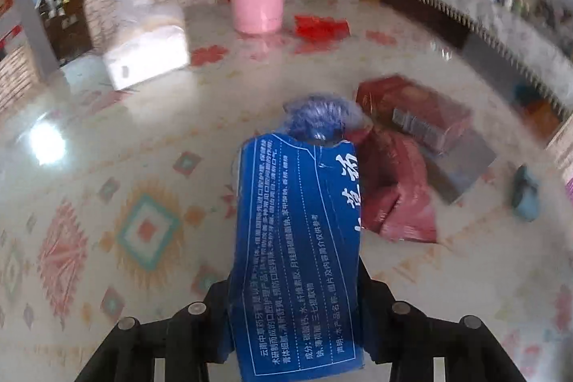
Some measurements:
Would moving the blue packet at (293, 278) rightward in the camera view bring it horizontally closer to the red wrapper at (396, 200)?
Yes

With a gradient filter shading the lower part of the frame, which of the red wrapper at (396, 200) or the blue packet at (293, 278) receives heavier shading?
The blue packet

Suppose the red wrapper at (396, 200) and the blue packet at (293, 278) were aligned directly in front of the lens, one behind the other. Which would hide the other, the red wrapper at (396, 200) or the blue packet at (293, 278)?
The blue packet

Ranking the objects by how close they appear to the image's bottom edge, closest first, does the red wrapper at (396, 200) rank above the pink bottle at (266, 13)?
Yes

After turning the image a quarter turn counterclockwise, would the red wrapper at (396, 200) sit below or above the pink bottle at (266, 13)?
Above

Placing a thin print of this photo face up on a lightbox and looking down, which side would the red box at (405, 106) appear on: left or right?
Right

